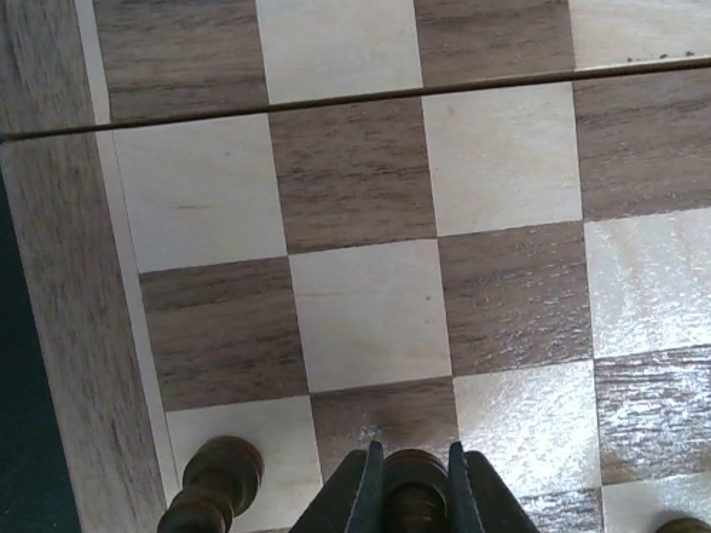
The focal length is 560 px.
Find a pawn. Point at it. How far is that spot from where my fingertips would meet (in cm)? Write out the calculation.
Where the fingertips would meet: at (417, 478), depth ≈ 9.6 cm
Pawn: at (222, 475), depth ≈ 10.8 cm
Ahead = object depth - fingertip depth = 10.8 - 9.6 = 1.2 cm
Right of the fingertips ≈ -3.8 cm
Down from the fingertips ≈ 0.4 cm
Distance = sqrt(ahead^2 + right^2 + down^2) = sqrt(1.2^2 + (-3.8)^2 + 0.4^2) = 4.0 cm
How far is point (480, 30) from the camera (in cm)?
11.0
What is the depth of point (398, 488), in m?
0.100
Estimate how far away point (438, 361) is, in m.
0.118
